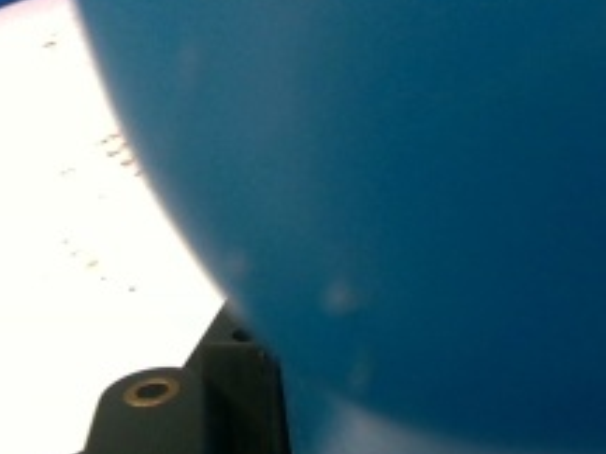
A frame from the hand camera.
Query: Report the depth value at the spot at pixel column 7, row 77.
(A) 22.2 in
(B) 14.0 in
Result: (B) 14.0 in
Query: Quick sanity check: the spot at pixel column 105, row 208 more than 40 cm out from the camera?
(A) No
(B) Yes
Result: (A) No
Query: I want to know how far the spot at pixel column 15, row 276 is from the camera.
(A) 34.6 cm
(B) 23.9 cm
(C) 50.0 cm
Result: (B) 23.9 cm
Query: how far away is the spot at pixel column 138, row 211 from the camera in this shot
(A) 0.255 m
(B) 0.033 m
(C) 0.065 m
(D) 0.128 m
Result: (A) 0.255 m
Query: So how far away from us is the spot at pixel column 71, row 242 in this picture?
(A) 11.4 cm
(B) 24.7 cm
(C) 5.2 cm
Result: (B) 24.7 cm
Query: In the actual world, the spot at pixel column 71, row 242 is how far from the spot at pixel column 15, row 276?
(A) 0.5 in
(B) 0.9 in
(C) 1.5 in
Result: (B) 0.9 in
